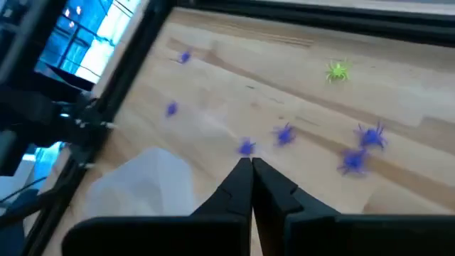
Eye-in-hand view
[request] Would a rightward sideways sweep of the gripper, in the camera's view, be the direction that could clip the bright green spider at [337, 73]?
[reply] yes
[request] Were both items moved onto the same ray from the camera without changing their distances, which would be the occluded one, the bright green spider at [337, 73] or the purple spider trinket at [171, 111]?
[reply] the purple spider trinket
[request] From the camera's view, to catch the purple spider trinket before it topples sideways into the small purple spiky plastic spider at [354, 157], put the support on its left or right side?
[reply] right
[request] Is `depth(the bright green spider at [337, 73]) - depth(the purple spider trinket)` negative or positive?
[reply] negative
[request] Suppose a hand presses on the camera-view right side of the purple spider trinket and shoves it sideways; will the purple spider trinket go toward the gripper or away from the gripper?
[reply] away from the gripper
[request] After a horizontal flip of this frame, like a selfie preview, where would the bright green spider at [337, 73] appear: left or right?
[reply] left
